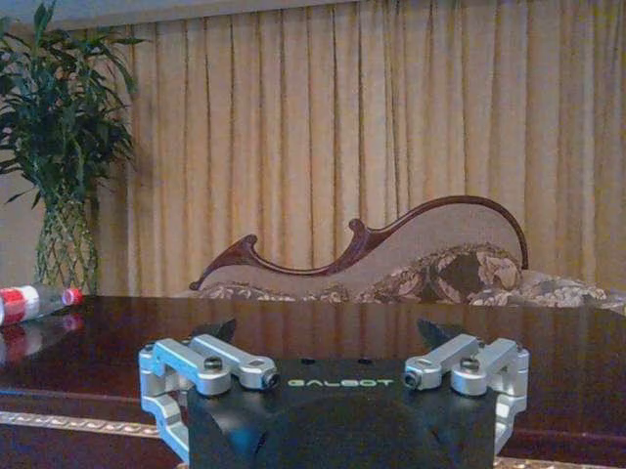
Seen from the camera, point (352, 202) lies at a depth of 243 cm.
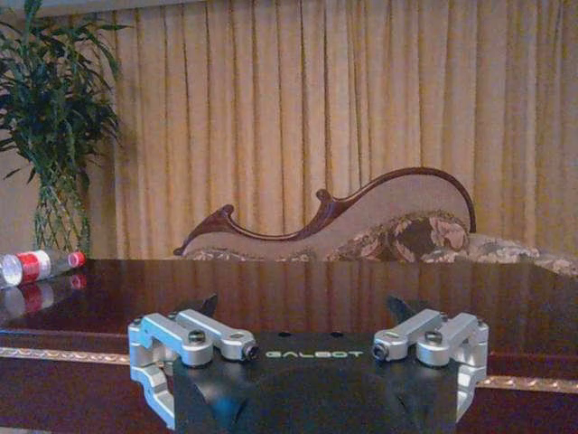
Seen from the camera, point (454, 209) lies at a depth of 185 cm.
